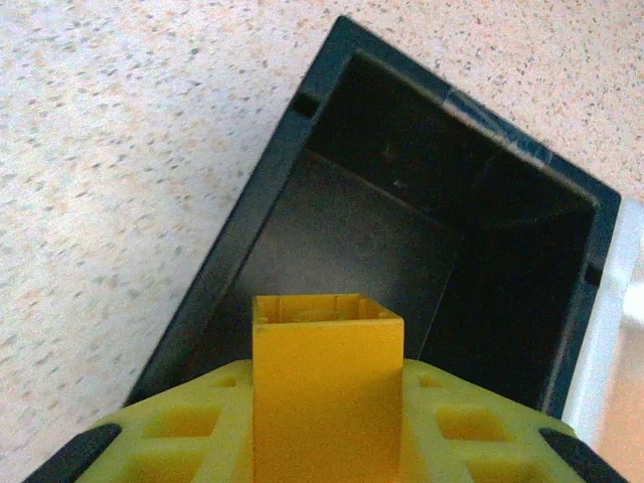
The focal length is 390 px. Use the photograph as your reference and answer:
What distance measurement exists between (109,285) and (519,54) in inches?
10.40

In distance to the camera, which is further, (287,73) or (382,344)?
(287,73)

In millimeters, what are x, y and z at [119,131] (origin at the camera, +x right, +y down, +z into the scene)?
(-90, -49, 173)

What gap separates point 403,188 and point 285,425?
144mm

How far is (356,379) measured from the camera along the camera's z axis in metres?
0.075

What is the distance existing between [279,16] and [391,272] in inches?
5.67

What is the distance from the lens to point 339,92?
13.8 centimetres

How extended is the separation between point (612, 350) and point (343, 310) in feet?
0.317

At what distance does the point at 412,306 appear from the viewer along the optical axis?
0.638 ft

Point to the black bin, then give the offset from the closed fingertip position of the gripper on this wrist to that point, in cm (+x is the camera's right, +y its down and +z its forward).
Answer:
(264, 186), offset (-1.7, -4.9, 1.3)

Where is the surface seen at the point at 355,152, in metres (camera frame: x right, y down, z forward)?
(0.015, -0.039, 0.173)

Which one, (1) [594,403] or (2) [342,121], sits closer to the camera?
(1) [594,403]

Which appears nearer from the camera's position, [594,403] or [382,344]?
[382,344]

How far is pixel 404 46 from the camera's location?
22.1 cm

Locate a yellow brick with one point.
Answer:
(327,392)

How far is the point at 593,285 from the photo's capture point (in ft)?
0.432

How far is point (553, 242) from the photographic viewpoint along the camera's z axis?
14.9cm

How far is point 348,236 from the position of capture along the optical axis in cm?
19.2

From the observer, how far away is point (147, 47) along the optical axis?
18.2cm
